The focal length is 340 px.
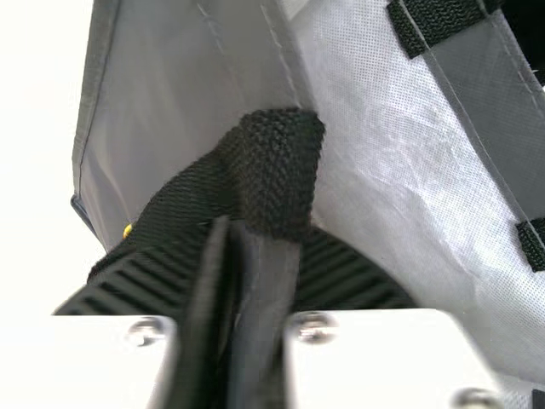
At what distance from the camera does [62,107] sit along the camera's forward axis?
415 millimetres

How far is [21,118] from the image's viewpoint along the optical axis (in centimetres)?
39.1

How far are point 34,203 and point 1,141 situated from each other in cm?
7.9

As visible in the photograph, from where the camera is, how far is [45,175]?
38.8cm

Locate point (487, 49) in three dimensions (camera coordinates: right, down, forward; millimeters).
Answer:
(94, -68, 145)

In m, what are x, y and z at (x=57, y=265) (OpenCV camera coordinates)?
(-0.243, 0.069, 0.373)

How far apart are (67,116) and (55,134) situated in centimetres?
2.8

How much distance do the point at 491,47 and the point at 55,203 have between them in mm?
430

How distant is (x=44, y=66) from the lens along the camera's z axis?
41.6cm

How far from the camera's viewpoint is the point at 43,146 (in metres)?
0.39

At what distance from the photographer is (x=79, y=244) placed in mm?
389

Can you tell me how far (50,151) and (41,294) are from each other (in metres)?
0.17

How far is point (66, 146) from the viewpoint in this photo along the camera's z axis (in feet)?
1.33

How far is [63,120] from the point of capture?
41.2 cm

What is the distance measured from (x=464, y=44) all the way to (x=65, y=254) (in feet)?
1.37

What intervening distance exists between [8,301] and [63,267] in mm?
57

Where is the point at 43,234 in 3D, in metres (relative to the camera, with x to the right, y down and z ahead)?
(-0.259, 0.035, 0.373)

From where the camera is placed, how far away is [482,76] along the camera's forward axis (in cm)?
15.1
